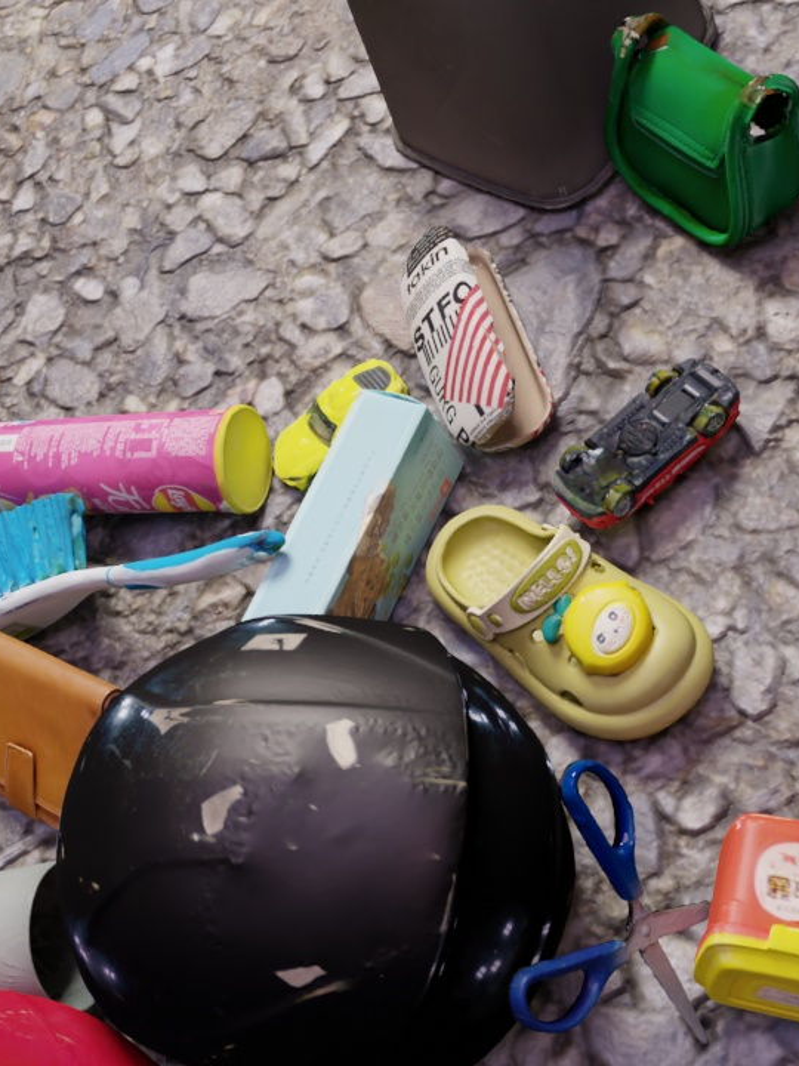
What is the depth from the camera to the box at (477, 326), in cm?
87.9
